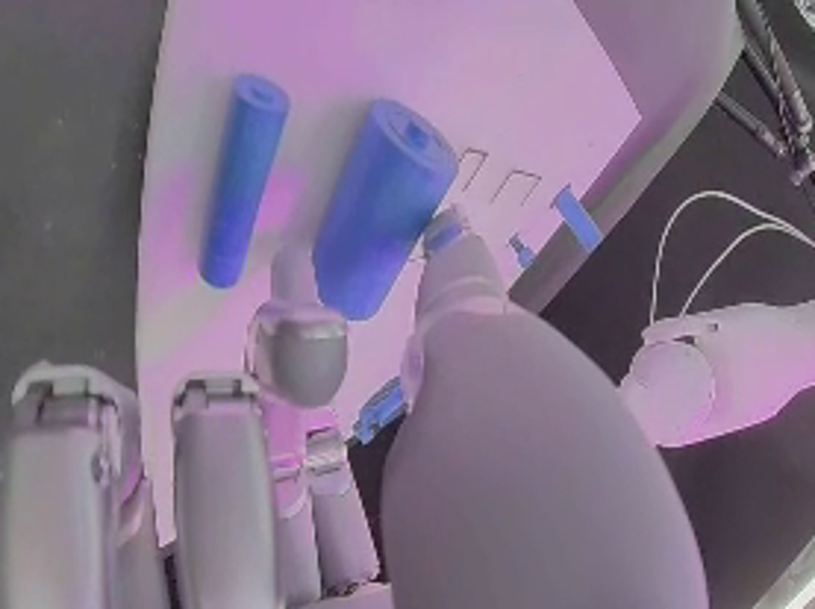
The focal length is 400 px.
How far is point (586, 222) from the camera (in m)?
0.265
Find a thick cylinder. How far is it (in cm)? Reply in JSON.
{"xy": [383, 204], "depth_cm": 11.9}
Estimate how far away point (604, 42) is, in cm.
17.6
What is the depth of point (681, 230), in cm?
60.4
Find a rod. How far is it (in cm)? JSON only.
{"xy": [245, 177], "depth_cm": 9.0}
